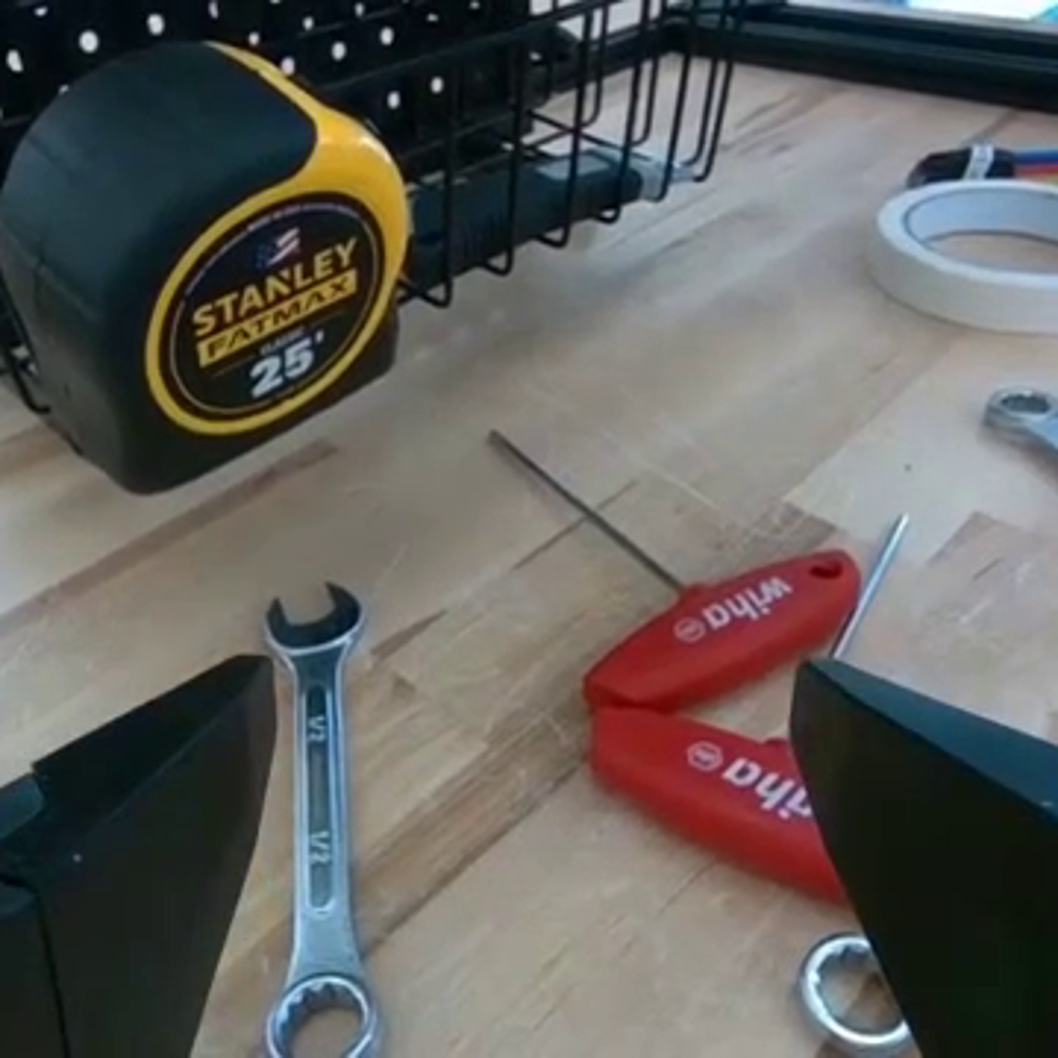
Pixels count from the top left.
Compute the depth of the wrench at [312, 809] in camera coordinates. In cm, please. 21.3 centimeters.
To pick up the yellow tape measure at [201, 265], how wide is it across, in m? 0.086 meters.
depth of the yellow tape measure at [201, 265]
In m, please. 0.179 meters.
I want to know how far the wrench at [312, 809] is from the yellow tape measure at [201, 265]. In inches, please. 4.6 inches.
